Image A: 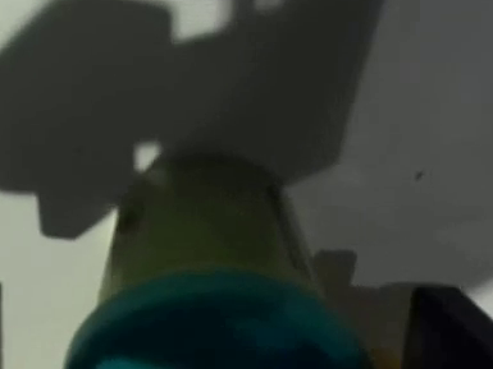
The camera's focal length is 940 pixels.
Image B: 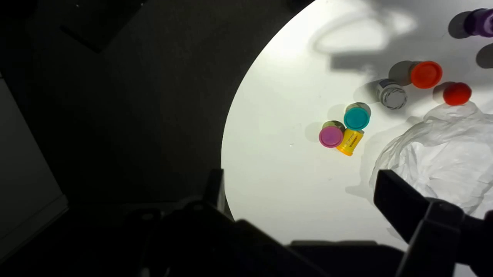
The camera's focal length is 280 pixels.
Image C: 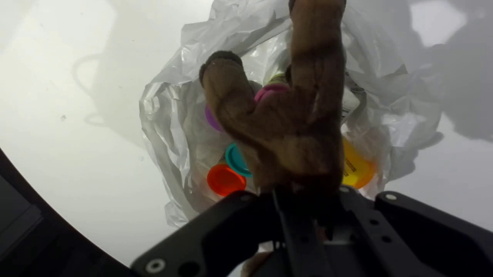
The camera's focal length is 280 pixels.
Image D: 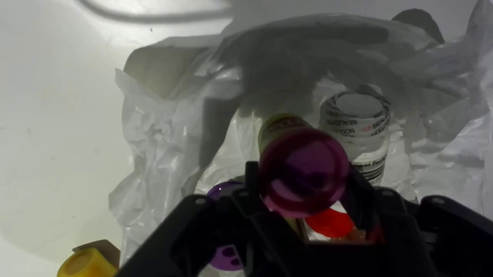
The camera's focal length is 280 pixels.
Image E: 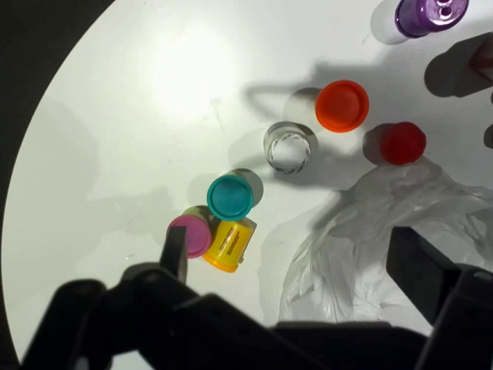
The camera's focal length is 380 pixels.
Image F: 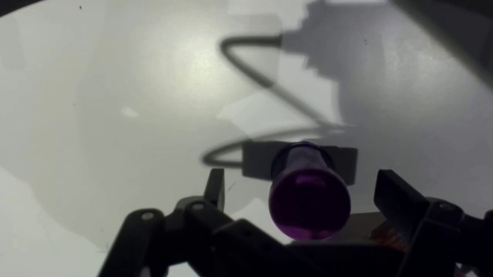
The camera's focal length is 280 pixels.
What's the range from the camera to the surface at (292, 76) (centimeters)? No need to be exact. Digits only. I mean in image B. 64
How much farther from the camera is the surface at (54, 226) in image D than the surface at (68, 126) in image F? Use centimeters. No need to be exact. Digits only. 4
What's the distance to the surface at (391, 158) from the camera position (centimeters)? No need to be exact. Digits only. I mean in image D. 24
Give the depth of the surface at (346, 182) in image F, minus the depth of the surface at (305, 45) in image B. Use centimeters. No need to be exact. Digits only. -40
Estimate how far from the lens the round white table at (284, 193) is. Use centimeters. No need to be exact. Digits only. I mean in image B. 78
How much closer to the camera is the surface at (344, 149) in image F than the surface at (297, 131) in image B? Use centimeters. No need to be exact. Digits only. 49
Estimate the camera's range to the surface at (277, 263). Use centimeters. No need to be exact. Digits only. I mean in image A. 16
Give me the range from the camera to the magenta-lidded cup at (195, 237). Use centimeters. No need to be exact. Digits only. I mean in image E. 42
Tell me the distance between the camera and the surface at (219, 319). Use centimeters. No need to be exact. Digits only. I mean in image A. 15
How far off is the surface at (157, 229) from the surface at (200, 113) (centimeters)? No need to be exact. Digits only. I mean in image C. 31
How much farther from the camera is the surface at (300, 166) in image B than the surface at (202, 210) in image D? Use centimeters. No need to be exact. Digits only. 62
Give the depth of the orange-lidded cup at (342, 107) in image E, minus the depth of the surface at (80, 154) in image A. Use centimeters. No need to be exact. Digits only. 19
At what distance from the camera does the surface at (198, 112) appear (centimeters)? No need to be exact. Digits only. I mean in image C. 37
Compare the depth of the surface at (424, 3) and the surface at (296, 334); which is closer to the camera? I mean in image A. surface at (296, 334)
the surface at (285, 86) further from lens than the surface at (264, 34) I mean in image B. No.
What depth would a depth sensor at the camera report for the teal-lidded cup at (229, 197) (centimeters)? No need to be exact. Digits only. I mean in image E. 41
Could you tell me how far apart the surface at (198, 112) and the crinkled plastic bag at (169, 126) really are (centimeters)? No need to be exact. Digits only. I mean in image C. 9
